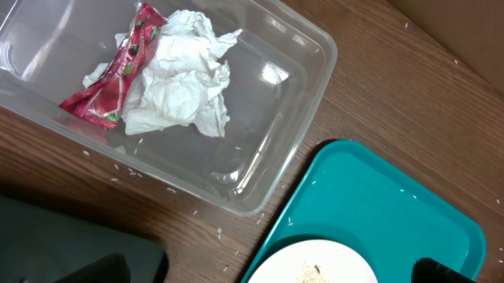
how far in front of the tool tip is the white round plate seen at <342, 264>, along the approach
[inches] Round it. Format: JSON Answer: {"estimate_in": 9}
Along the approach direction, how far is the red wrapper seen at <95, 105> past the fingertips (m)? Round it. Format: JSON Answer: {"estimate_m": 0.22}
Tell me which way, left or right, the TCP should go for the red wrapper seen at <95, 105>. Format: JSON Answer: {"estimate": "left"}
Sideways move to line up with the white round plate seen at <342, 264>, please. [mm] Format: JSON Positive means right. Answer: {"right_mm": 91}
